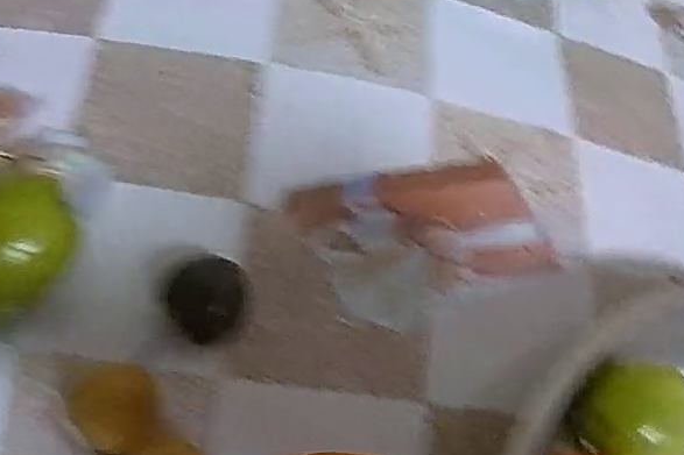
(1) If the arm adds an item to the right end of the row formed by the green fruit at pixel x=2, y=248 and the small dark round fruit at pixel x=203, y=296, which one does it go next to, the small dark round fruit at pixel x=203, y=296 or the green fruit at pixel x=2, y=248?
Solution: the small dark round fruit
(2) To slide the green fruit at pixel x=2, y=248 until it touches the small dark round fruit at pixel x=203, y=296, which way, left or right, must the green fruit at pixel x=2, y=248 be pushed as seen in the image?
Solution: right
